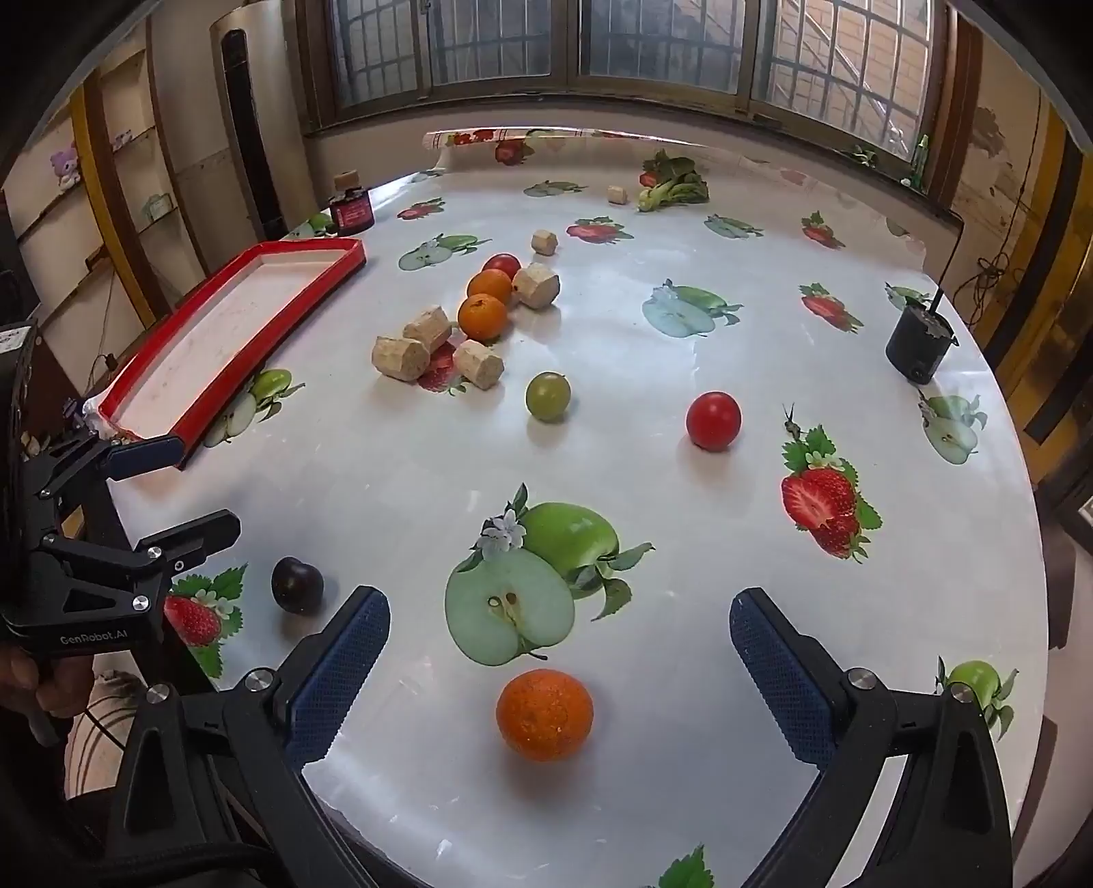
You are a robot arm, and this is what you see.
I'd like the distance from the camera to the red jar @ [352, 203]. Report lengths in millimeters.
It's about 426 millimeters away.
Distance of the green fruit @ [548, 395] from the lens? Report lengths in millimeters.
234 millimeters.
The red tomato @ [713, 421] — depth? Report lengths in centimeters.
That's 21.8 centimeters.
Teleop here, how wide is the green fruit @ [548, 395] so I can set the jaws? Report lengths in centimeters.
I'd say 2.7 centimeters.
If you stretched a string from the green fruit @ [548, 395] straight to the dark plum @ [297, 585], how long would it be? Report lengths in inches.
About 6.5 inches, straight-line.
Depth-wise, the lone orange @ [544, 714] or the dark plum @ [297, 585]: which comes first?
The lone orange.
